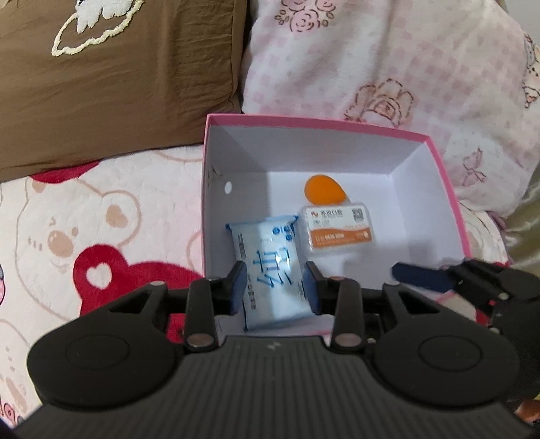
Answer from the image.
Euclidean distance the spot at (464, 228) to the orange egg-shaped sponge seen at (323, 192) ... 18.3 centimeters
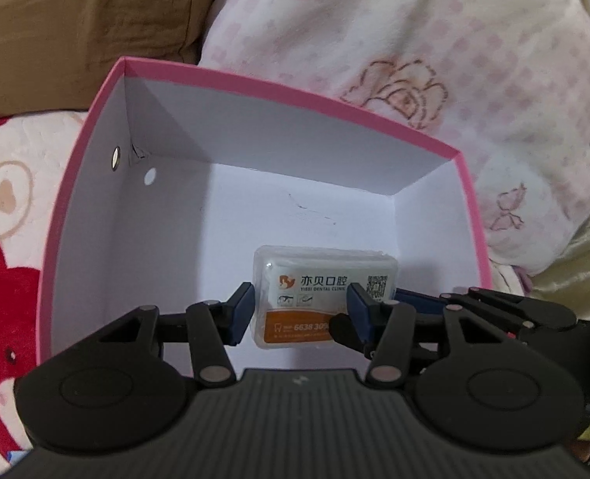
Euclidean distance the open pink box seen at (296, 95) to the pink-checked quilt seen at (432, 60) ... 14.5 centimeters
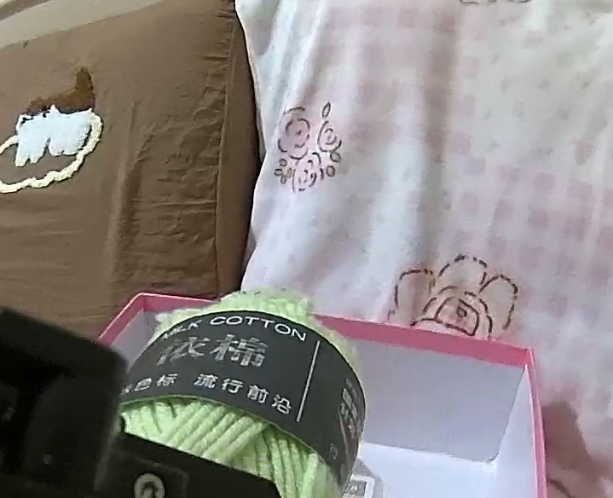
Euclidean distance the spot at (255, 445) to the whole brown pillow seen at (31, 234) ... 49.7 centimeters
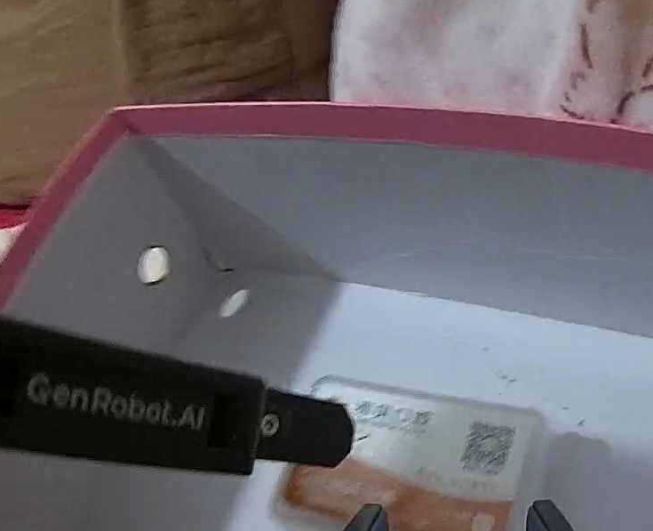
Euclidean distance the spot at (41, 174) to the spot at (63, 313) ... 19.6 centimeters
